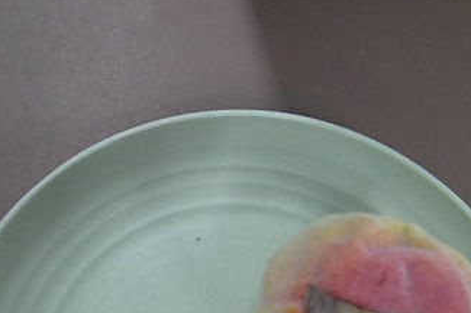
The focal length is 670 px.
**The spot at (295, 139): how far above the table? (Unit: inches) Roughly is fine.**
1

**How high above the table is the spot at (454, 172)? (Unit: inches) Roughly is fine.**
0

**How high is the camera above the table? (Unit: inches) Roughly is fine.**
11

